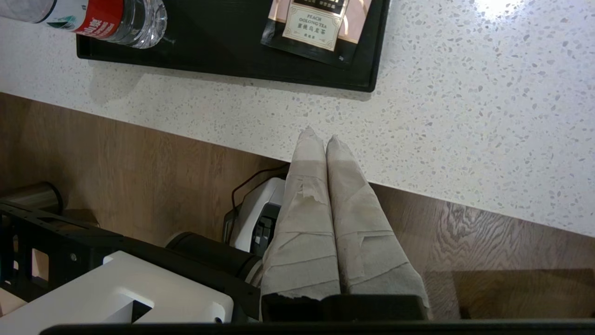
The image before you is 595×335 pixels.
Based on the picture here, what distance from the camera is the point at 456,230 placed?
1.06 meters

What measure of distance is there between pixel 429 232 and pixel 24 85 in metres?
1.15

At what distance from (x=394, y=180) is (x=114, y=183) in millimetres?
1697

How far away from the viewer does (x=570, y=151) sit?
0.23 meters

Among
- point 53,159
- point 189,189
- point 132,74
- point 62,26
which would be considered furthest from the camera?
point 53,159

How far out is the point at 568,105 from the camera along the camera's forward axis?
0.745 feet

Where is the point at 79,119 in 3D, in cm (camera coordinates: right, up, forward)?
(-115.7, 25.4, 157.1)

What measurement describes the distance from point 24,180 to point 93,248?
2030 millimetres

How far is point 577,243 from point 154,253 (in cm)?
121.2

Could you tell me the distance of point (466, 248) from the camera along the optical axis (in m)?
1.06

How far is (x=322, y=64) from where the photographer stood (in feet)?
0.91

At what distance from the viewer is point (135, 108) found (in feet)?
1.21

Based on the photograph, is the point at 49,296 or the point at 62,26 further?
the point at 49,296

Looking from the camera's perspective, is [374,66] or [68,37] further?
[68,37]

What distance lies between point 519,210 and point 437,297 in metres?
1.05

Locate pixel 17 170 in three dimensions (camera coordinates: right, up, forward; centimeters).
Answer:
(-176.0, -1.4, 186.2)

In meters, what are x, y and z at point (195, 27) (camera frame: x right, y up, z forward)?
(-0.109, 0.149, 0.315)

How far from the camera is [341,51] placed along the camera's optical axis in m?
0.27

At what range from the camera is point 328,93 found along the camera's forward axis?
0.29m

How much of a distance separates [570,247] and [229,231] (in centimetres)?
114.0

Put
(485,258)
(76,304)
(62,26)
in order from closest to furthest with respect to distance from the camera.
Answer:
(62,26)
(76,304)
(485,258)

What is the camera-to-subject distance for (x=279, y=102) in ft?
1.00
